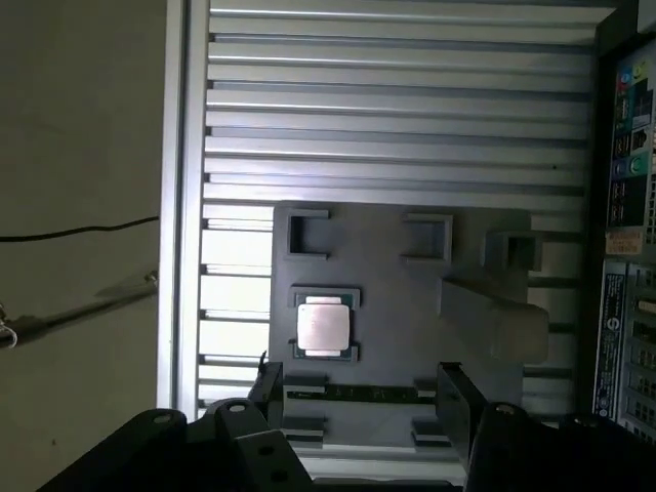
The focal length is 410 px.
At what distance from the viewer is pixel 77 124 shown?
1.172 metres

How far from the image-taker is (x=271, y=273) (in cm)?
34.3

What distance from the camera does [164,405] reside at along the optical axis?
35.2 cm

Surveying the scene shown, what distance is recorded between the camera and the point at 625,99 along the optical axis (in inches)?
12.03

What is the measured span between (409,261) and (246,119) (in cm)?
18.2

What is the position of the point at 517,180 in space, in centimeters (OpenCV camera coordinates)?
(16.0, -6.0, 34.3)

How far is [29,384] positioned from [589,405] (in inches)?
57.06

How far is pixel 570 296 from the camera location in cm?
34.6

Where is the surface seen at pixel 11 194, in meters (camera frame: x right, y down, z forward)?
(-0.930, -0.166, 1.174)

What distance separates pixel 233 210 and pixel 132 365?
1059mm

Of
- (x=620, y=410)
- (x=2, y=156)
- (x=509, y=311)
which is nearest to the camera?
(x=509, y=311)

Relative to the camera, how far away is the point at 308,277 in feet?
1.122

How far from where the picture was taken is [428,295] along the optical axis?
13.46 inches

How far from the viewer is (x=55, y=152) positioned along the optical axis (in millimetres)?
1173

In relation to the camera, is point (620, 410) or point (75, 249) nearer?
point (620, 410)

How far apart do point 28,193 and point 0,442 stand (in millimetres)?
764

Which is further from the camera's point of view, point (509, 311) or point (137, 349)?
point (137, 349)

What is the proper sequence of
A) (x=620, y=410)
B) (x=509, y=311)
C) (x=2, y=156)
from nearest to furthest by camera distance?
(x=509, y=311) → (x=620, y=410) → (x=2, y=156)

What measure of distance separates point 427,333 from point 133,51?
1.234m

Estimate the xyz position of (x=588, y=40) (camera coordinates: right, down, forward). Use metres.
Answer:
(0.218, -0.177, 0.336)

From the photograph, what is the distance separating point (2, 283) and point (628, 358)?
4.873 feet

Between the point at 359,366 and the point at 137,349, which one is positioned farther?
the point at 137,349

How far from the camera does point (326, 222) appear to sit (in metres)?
0.341
